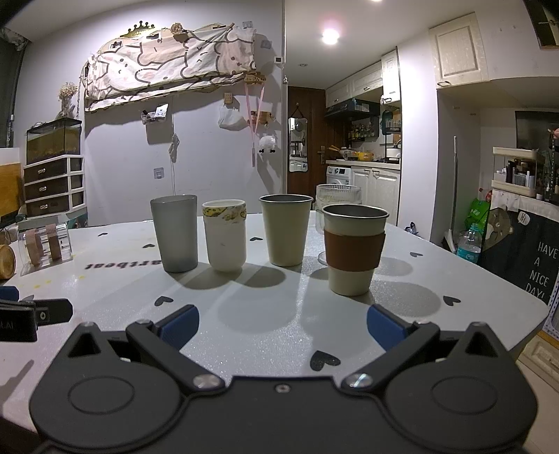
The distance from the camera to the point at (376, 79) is two hundred six centimetres.
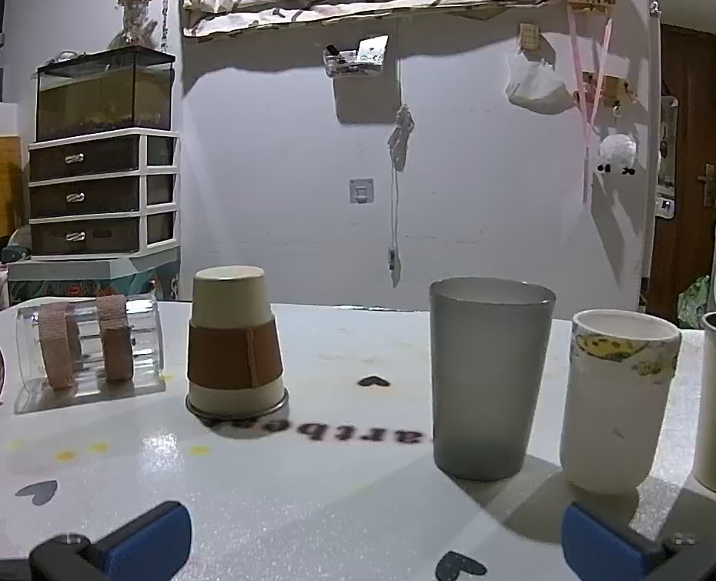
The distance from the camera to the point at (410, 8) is one hundred seventeen centimetres.
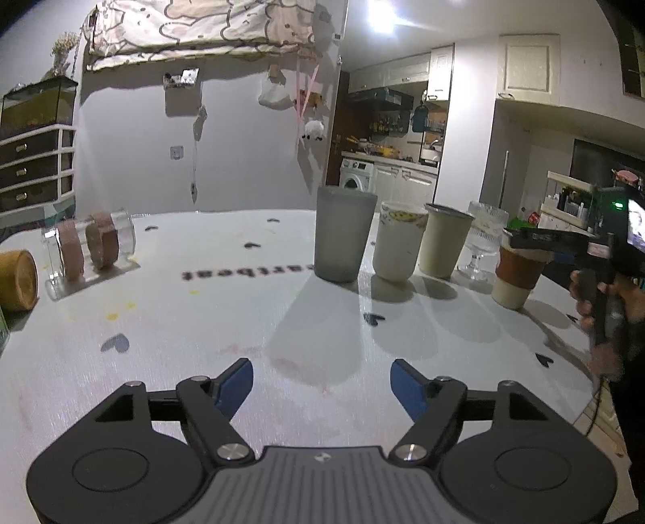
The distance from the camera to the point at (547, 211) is one hundred thirty-one centimetres.
